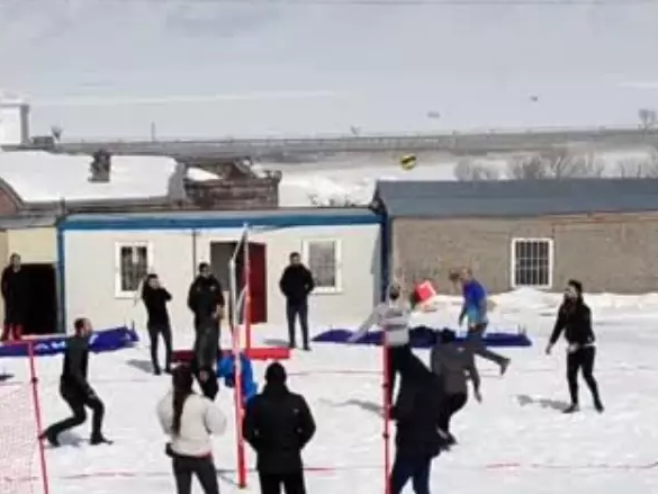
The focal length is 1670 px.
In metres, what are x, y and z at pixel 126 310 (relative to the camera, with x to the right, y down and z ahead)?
(-3.66, 1.14, 30.03)

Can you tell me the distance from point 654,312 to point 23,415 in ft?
47.8

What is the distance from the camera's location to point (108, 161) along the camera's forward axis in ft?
200

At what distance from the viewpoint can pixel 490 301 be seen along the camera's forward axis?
30087mm

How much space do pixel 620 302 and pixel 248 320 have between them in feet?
41.0

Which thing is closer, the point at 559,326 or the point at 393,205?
the point at 559,326

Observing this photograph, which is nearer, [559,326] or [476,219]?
[559,326]

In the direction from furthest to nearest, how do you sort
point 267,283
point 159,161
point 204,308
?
point 159,161 > point 267,283 > point 204,308

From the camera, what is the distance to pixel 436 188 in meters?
33.9

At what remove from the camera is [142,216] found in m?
30.2

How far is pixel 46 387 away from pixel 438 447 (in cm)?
916

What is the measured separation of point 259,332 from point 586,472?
1066cm

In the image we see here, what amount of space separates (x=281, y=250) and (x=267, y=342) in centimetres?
670

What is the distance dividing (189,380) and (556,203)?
20721 millimetres

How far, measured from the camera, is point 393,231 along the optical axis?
101 ft

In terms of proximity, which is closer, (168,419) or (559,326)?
(168,419)

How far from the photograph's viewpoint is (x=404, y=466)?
1222 centimetres

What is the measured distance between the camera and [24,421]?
1807cm

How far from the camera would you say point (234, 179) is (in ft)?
238

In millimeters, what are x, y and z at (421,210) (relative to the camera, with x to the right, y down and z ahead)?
(1709, -667, 30984)

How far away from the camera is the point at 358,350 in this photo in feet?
76.3

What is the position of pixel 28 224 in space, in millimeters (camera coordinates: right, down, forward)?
(-5709, -429, 31490)

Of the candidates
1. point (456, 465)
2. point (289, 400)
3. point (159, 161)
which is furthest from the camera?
point (159, 161)
